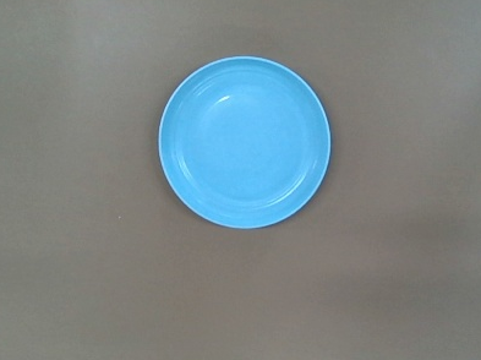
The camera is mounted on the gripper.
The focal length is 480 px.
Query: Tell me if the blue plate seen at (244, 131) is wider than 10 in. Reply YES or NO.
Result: NO
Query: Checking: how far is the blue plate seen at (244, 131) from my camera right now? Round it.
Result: 0.56 m
